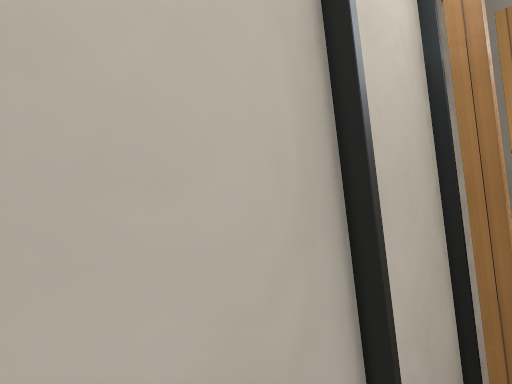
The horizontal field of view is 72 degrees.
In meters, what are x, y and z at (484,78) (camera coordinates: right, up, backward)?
(0.688, 0.342, -1.064)

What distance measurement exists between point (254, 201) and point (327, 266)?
7.58 inches

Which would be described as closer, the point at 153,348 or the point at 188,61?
the point at 153,348

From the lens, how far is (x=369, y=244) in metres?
0.585

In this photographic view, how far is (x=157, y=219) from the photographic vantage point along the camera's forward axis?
1.037 ft

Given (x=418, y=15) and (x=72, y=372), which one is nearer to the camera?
(x=72, y=372)

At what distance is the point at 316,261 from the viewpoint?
0.518 metres

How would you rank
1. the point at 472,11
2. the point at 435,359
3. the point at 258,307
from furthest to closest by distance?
the point at 472,11
the point at 435,359
the point at 258,307

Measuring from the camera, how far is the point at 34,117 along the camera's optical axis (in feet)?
0.810

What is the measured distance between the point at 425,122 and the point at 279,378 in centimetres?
93.4

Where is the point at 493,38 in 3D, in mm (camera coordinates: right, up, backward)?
(1167, 754, -1737)

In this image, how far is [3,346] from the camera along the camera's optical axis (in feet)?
0.725

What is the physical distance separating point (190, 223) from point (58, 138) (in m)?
0.137

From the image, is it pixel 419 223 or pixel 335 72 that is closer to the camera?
pixel 335 72

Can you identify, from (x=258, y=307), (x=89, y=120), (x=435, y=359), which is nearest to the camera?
(x=89, y=120)

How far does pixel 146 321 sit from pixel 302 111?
1.190 feet

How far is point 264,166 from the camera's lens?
444 mm

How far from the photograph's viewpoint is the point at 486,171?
42.40 inches

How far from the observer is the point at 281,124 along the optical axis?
482mm

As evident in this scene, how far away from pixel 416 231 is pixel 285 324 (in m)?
0.600

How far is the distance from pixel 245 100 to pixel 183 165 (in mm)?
132

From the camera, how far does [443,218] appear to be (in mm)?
1147

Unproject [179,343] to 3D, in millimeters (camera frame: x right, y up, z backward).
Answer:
(-70, -138, -321)
